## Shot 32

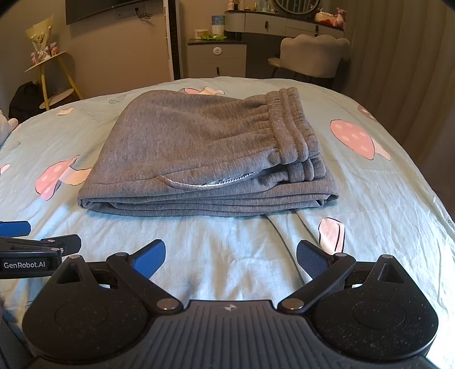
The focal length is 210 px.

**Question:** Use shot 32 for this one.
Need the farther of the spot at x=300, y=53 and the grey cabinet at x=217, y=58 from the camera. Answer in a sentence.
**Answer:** The grey cabinet at x=217, y=58 is deeper.

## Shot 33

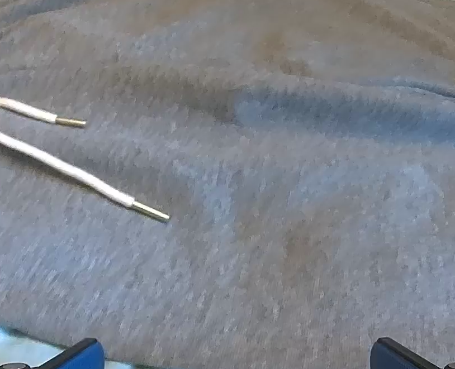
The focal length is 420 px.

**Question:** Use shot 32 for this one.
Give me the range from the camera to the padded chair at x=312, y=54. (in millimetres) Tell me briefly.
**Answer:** About 1048 millimetres.

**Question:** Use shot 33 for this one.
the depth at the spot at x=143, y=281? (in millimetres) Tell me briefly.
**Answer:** Estimated at 199 millimetres.

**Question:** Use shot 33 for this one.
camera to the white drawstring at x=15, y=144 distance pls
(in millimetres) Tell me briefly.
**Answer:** Close to 221 millimetres.

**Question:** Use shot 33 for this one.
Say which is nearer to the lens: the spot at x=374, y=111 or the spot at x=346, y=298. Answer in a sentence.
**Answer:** That's the spot at x=346, y=298.

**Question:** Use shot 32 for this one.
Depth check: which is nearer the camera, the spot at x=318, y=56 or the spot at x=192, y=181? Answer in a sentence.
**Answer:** The spot at x=192, y=181 is the nearer one.

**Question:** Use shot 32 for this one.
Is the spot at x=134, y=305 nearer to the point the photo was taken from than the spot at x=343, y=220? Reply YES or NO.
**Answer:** YES.

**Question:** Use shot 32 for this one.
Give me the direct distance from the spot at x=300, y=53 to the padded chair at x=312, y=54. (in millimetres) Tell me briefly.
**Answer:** Estimated: 78 millimetres.

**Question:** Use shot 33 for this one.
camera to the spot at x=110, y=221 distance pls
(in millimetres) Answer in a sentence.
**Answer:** It's roughly 216 millimetres from the lens.

